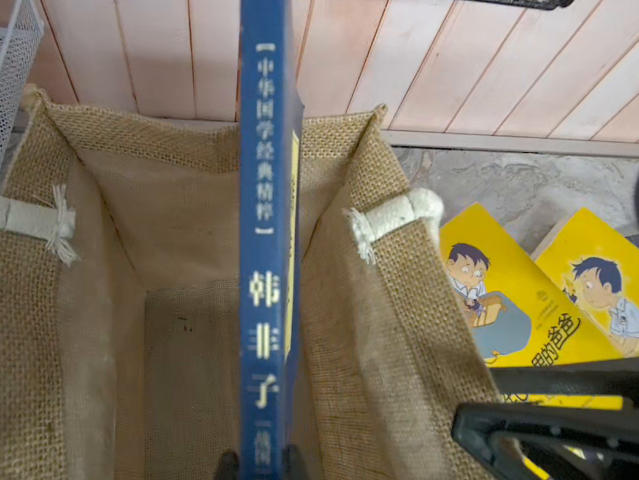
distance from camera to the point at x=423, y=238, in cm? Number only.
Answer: 20.8
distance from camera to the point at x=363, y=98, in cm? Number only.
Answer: 48.5
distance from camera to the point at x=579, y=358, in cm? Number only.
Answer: 41.9
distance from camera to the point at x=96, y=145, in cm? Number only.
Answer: 19.7
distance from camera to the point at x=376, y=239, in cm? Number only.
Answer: 21.4
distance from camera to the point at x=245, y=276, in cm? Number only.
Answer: 6.5
